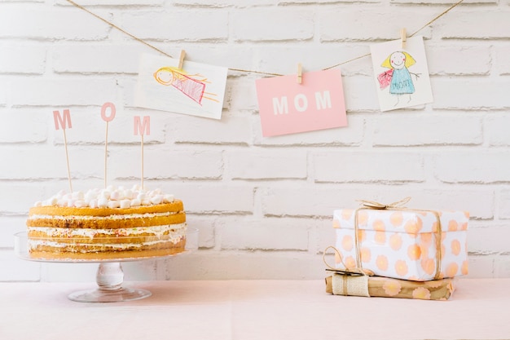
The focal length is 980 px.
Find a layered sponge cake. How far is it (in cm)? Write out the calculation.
Position in the image: (107, 224)
Edge pixels: (28, 229), (185, 221)
Span in the image = sqrt((185 - 28)^2 + (229 - 221)^2) = 157 px
True span: about 22.9 cm
Distance from the camera = focal length * true span / span in the image = 980 * 22.9 / 157 = 142.9 cm
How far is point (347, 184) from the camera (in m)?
1.654
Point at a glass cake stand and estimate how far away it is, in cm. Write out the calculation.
Position in the image: (105, 271)
Edge pixels: (17, 255), (196, 249)
Span in the image = sqrt((196 - 17)^2 + (255 - 249)^2) = 179 px
True span: about 27.8 cm
Distance from the camera = focal length * true span / span in the image = 980 * 27.8 / 179 = 152.2 cm
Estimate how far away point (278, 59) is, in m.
1.662
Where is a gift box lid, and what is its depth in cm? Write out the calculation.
Position in the image: (400, 220)
Edge pixels: (333, 218), (467, 222)
Span in the image = sqrt((467 - 333)^2 + (222 - 218)^2) = 134 px
True span: about 20.0 cm
Distance from the camera = focal length * true span / span in the image = 980 * 20.0 / 134 = 146.3 cm
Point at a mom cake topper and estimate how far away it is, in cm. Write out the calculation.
Position in the image: (107, 118)
Edge pixels: (55, 130), (150, 134)
Span in the image = sqrt((150 - 55)^2 + (134 - 130)^2) = 95 px
True span: about 15.3 cm
Distance from the camera = focal length * true span / span in the image = 980 * 15.3 / 95 = 157.8 cm
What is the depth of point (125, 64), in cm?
165.8
